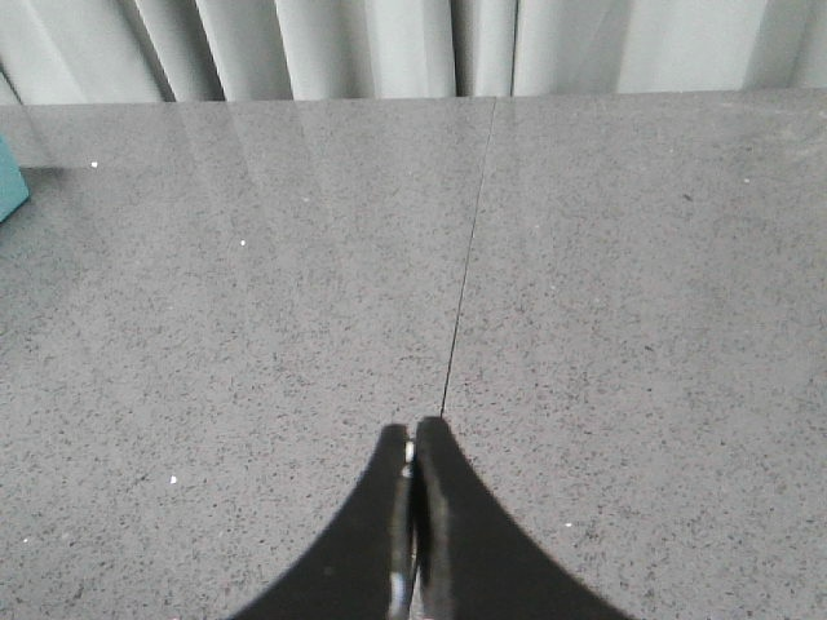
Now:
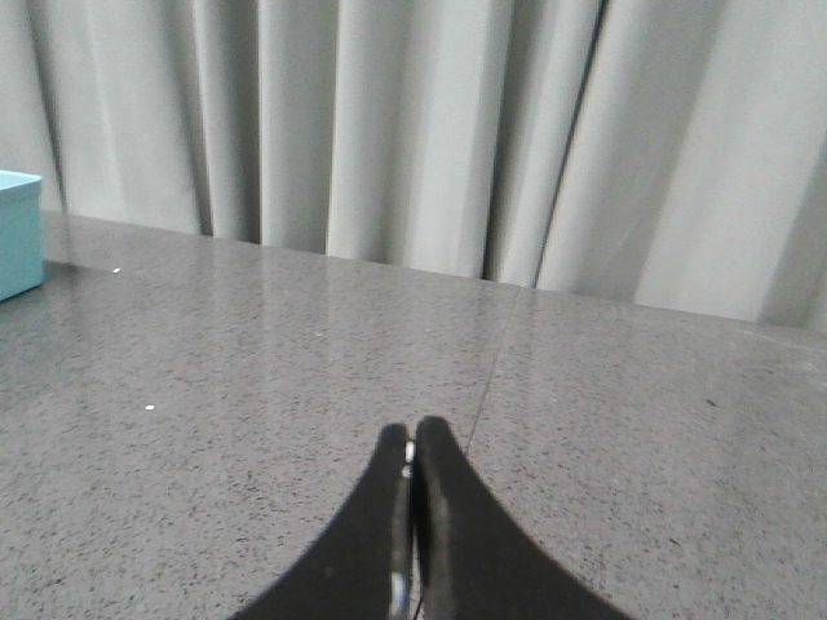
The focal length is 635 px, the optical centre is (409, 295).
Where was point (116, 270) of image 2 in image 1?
[94, 164]
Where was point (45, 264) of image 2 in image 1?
[24, 173]
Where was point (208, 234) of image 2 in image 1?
[171, 100]
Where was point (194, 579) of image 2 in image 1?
[251, 457]
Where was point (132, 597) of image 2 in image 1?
[205, 481]
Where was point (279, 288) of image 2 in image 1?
[257, 152]
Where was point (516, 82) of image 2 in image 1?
out of view
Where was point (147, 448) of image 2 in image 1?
[180, 349]
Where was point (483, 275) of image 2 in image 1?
[458, 90]
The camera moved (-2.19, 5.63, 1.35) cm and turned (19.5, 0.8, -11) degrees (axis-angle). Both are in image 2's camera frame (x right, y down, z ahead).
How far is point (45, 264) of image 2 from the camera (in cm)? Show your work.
Match in image 1: (24, 173)
Lens distortion: small
With the camera's turn undone = (24, 173) rotated by (-19.5, -0.8, 11) degrees = (31, 319)
Disparity in y = 319 - 264 = 55 px
Pixels from centre = 319 - 295 = 24 px
Depth = (focal length * move down - pixels from centre * move ahead) / disparity = (635 * 5.63 - 24 * 1.35) / 55 = (3575.05 - 32.4) / 55 = 3542.65 / 55 = 64.4 cm
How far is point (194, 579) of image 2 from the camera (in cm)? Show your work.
Match in image 1: (251, 457)
Lens distortion: small
With the camera's turn undone = (251, 457) rotated by (-19.5, -0.8, 11) degrees = (161, 677)
Disparity in y = 677 - 579 = 98 px
Pixels from centre = 677 - 295 = 382 px
Depth = (focal length * move down - pixels from centre * move ahead) / disparity = (635 * 5.63 - 382 * 1.35) / 98 = (3575.05 - 515.7) / 98 = 3059.35 / 98 = 31.2 cm
